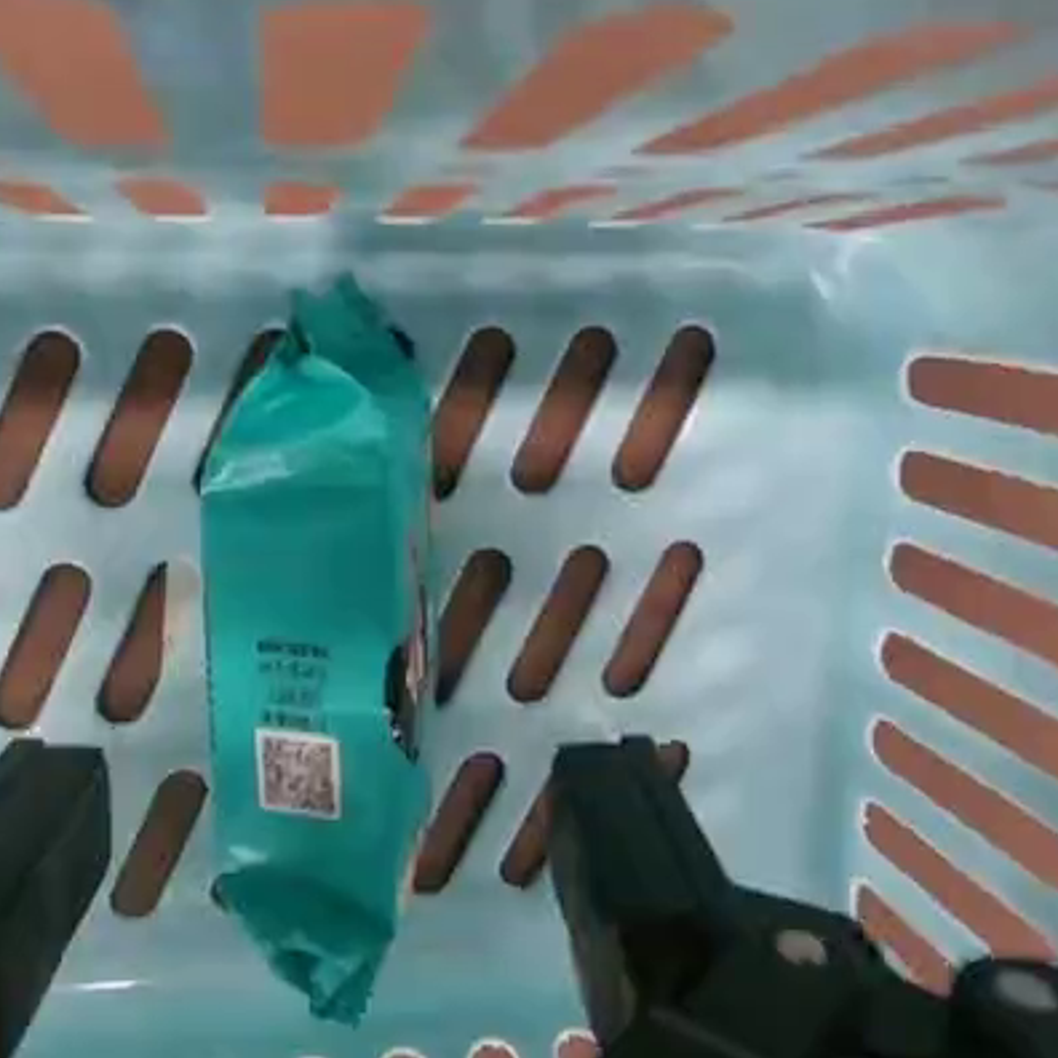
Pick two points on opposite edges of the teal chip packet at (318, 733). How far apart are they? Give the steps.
Real span ≈ 12.5 cm
Opposite edges: (309, 293), (324, 1017)
Span in pixels = √((324 − 309)² + (1017 − 293)²) = 724 px
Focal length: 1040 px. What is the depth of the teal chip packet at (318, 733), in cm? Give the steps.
Depth = focal length × real span ÷ span in pixels = 1040 × 12.5 ÷ 724 = 18.0 cm
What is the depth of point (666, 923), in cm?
9.7
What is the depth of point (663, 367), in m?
0.219
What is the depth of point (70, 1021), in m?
0.221
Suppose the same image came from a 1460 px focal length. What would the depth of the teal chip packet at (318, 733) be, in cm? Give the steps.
Depth = focal length × real span ÷ span in pixels = 1460 × 12.5 ÷ 724 = 25.2 cm
